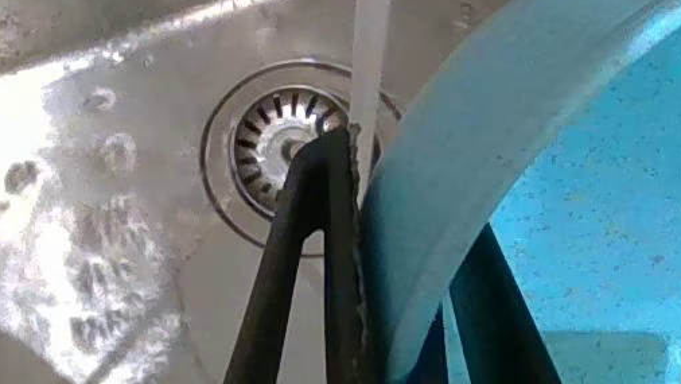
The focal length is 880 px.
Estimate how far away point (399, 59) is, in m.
0.508
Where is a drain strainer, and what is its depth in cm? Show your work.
Position in the image: (280, 111)
Endpoints: (215, 207), (320, 62)
Apparent span = √((320 − 215)² + (207 − 62)²) = 179 px
Actual span ≈ 10.5 cm
Distance = focal length × actual span / apparent span = 880 × 10.5 / 179 = 51.6 cm
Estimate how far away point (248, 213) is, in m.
0.475
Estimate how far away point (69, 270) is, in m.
0.460
